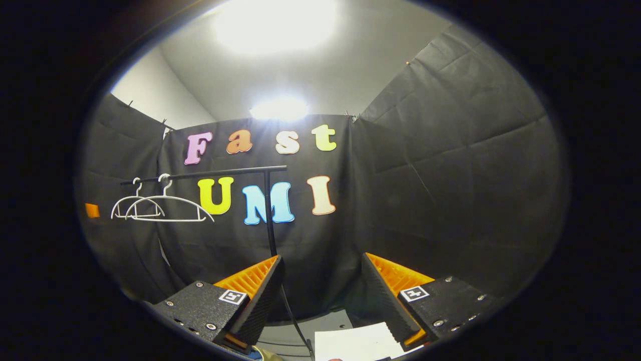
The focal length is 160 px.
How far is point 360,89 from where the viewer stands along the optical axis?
2224 mm

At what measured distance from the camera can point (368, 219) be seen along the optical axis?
0.928 m

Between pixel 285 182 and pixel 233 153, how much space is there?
522mm

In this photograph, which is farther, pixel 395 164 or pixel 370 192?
pixel 370 192

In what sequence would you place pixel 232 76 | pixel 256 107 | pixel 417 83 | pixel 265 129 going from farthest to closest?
pixel 256 107, pixel 232 76, pixel 265 129, pixel 417 83

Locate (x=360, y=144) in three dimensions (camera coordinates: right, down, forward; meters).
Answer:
(0.281, -0.327, 1.093)

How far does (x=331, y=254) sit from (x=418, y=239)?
2.097ft

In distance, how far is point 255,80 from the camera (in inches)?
72.35

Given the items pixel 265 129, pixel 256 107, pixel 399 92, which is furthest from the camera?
pixel 256 107

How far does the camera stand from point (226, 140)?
44.34 inches

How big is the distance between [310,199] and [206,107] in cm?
300.3

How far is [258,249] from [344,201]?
2.251 ft

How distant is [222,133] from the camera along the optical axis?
1133 mm

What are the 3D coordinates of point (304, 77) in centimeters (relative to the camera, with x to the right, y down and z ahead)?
(-25.9, -183.9, 192.6)

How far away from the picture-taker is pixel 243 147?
113.7 centimetres

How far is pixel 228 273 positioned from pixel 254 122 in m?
1.360

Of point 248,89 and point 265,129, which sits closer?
point 265,129

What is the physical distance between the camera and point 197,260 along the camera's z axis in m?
0.758

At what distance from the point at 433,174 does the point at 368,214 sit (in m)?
0.514

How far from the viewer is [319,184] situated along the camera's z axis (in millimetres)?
1103

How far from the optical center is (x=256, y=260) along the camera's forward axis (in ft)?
2.801

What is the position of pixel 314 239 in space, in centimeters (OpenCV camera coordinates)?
(-4.5, 40.9, 98.4)
